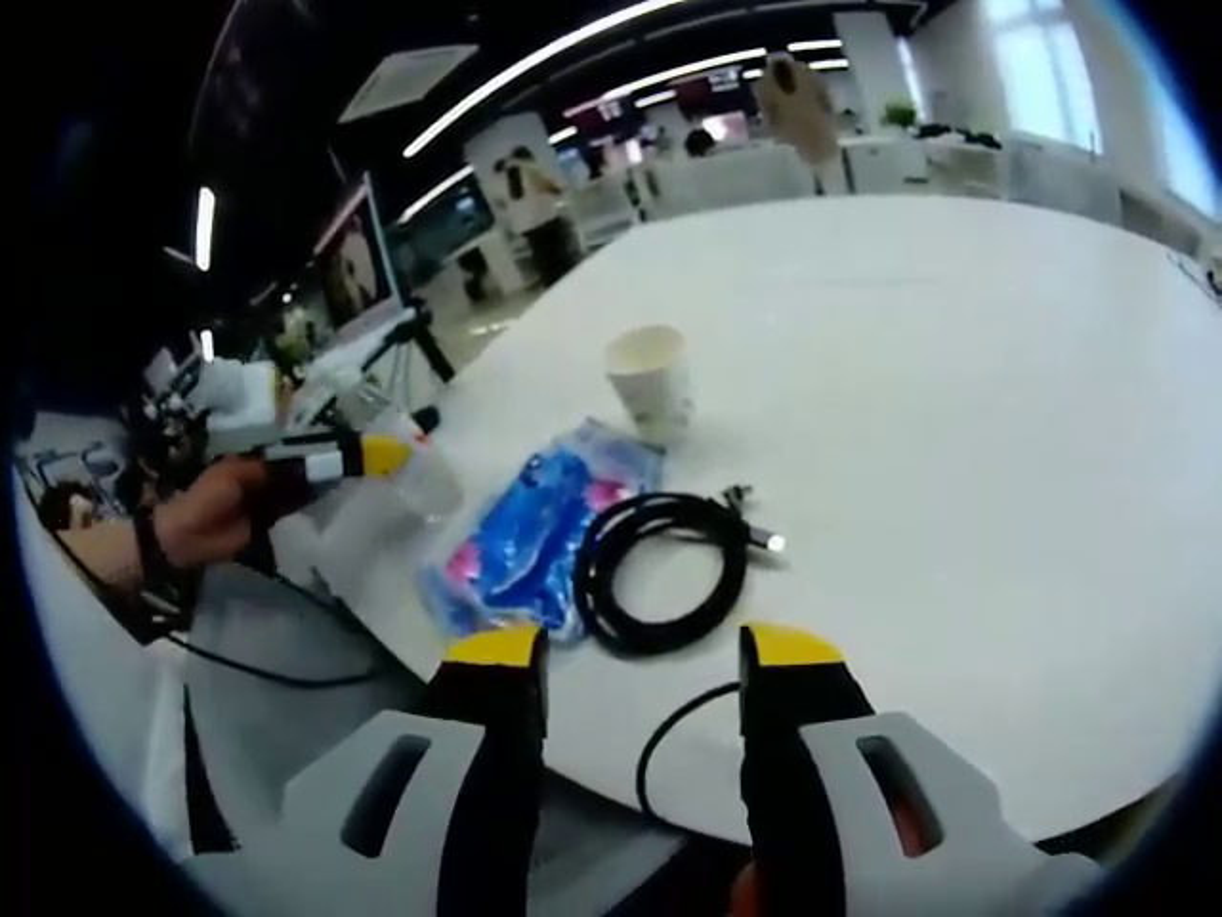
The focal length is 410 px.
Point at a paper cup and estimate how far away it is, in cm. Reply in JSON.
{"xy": [646, 358], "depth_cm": 29.6}
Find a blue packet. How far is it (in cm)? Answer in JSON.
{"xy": [506, 574], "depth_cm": 24.0}
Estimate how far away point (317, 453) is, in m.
0.237
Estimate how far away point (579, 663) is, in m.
0.215
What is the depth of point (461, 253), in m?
3.728
